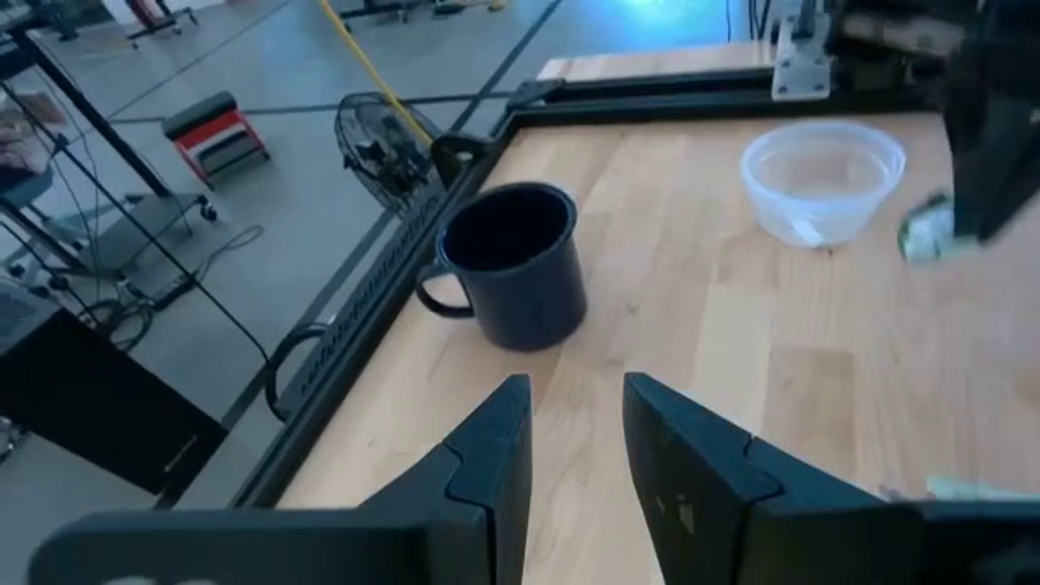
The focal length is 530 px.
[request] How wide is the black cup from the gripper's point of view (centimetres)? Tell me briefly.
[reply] roughly 11.3 cm
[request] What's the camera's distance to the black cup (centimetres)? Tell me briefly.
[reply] 42.2 cm, roughly.
